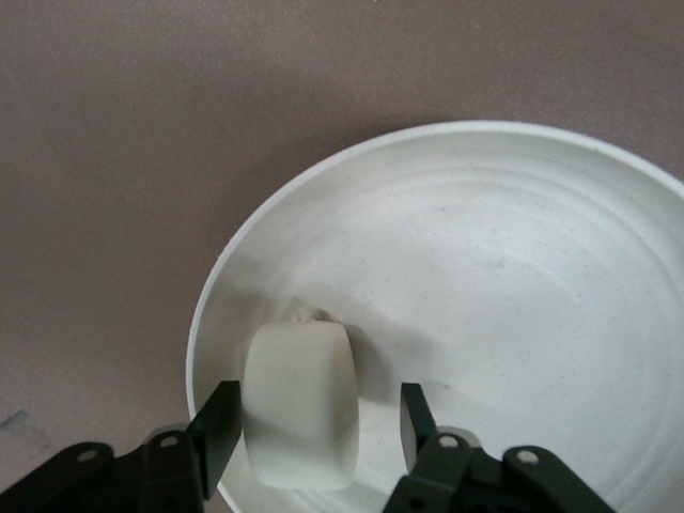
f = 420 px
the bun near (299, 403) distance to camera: 13 cm
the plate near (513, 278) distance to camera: 15 cm
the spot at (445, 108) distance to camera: 14 cm
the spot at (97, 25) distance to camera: 14 cm
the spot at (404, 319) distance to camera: 16 cm
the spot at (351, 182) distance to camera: 13 cm
